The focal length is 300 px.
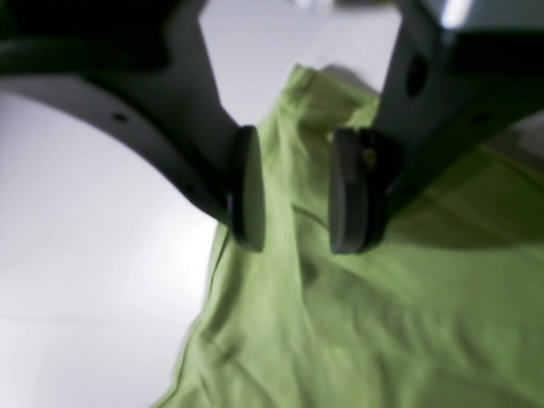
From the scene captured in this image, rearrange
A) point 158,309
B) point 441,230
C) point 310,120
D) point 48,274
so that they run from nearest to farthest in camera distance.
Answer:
point 441,230, point 310,120, point 158,309, point 48,274

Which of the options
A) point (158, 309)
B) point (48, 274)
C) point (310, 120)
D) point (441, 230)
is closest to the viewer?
point (441, 230)

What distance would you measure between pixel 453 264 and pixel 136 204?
24.3 cm

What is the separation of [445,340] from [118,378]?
250 mm

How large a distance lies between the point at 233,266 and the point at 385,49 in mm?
147

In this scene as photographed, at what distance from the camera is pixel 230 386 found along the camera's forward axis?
7.11 inches

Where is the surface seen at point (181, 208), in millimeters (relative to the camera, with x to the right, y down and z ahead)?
(-68, 4, 232)

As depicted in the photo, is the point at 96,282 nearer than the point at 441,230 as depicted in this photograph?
No

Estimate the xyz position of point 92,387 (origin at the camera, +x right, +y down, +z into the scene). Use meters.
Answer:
(-0.155, 0.159, 0.280)

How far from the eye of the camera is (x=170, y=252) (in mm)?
233

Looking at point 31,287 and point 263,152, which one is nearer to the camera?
point 263,152

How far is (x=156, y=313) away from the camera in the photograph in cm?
23.5

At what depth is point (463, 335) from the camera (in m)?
0.111

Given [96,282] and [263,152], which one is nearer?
[263,152]

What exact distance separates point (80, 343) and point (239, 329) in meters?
0.205

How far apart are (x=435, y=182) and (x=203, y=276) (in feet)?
0.507

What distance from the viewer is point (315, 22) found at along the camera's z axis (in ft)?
0.573

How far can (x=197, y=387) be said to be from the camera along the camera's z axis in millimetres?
197

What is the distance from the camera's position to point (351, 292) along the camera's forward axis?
0.140m

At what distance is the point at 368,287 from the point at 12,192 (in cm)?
54.9

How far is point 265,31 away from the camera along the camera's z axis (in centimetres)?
19.8

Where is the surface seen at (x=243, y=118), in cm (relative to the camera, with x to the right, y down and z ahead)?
(-1.9, -5.7, 20.2)

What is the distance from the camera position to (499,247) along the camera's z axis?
4.26 inches
